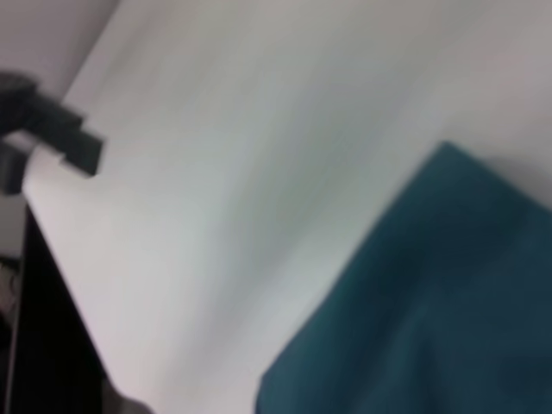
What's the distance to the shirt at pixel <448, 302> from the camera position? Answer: around 271 millimetres
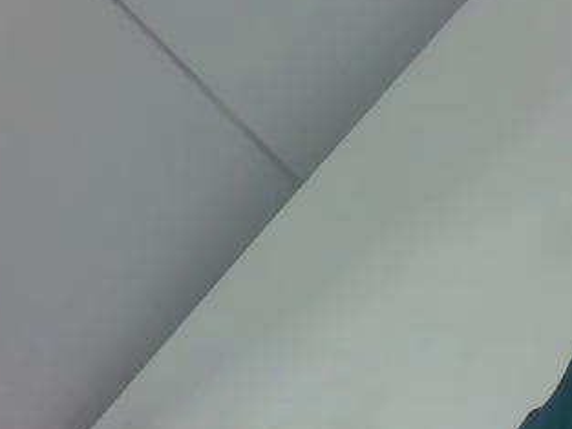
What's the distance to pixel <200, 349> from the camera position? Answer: around 821 millimetres
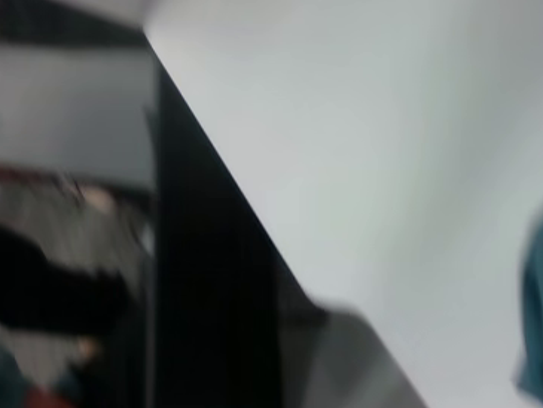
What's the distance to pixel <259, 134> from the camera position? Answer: around 605 millimetres
